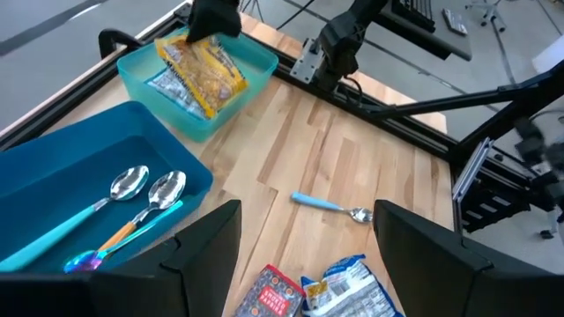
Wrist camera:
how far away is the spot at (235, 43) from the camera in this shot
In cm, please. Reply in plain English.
The range from the camera to the spot at (235, 43) is 62.0 centimetres.
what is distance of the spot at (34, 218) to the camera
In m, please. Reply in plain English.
The spot at (34, 218) appears at a camera distance of 0.358 metres.
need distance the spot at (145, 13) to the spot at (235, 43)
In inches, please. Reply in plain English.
The vector from the spot at (145, 13) to the spot at (235, 43) has a length of 71.7 inches.
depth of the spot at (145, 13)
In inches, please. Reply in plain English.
The spot at (145, 13) sits 79.0 inches from the camera.
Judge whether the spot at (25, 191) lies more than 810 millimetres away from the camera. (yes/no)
no
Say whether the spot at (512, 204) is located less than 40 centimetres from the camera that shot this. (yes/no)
no
